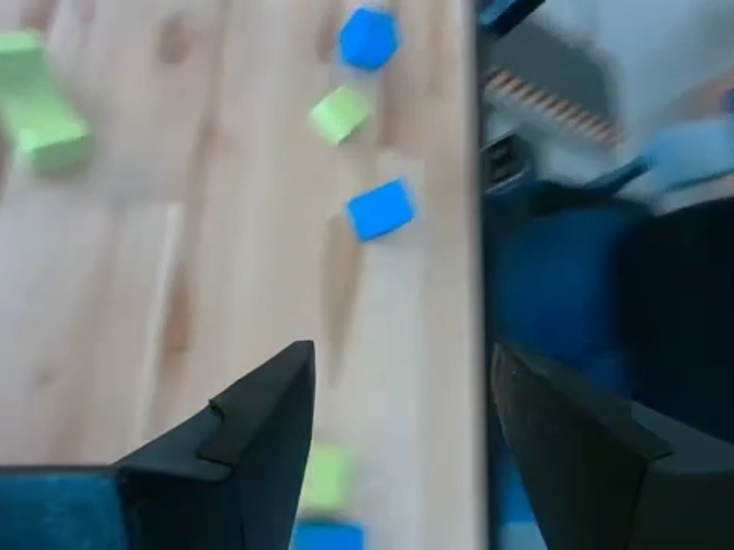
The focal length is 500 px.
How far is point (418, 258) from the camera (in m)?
0.371
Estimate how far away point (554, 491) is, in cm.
8.1
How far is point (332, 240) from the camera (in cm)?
33.7
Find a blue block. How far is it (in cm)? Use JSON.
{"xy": [381, 208], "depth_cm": 34.1}
